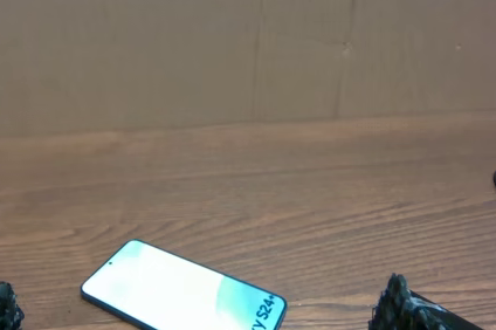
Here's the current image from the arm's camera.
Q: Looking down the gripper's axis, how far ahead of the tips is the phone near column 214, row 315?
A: Roughly 13.9 centimeters ahead of the tips.
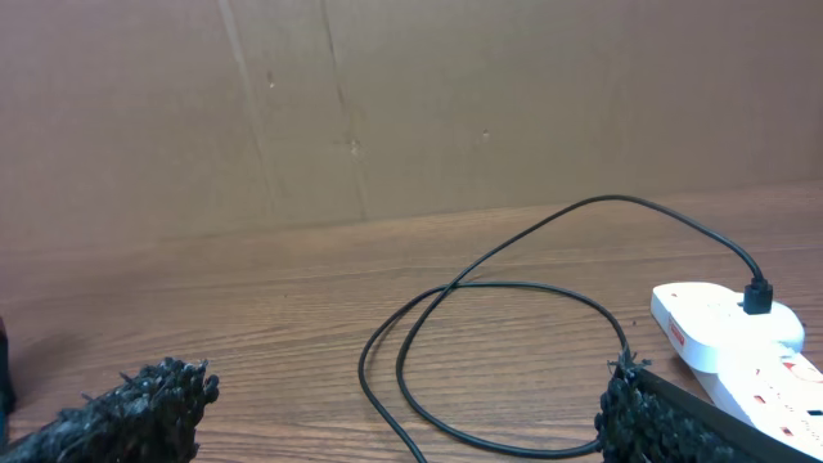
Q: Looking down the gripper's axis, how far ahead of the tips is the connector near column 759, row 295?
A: Roughly 15.3 centimeters ahead of the tips.
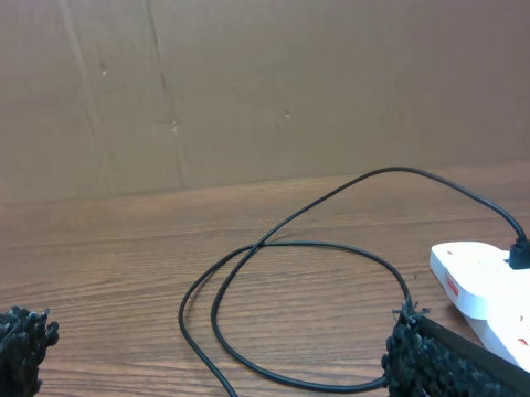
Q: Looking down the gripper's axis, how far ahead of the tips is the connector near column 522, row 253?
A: Roughly 15.3 centimeters ahead of the tips.
